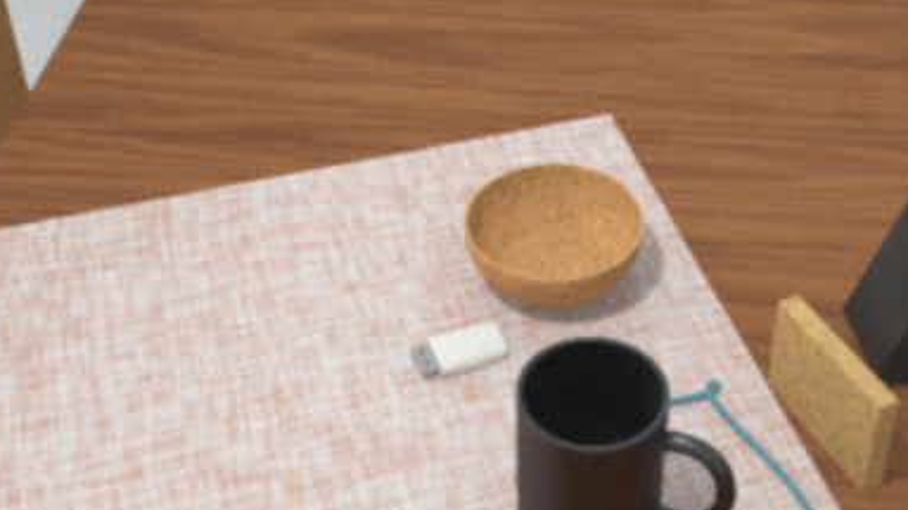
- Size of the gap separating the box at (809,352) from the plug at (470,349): 14.5 cm
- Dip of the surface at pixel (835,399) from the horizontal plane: 90°
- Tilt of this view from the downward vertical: 48°
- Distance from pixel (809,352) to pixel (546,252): 19.1 cm
